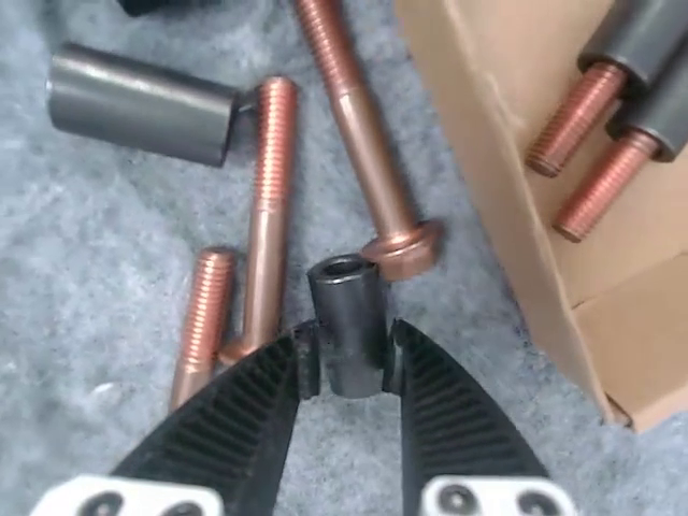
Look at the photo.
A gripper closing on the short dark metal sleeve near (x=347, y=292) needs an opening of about 1.7cm.
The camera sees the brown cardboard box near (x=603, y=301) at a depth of 14.6cm.
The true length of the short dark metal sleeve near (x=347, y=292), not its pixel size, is 3.6cm.
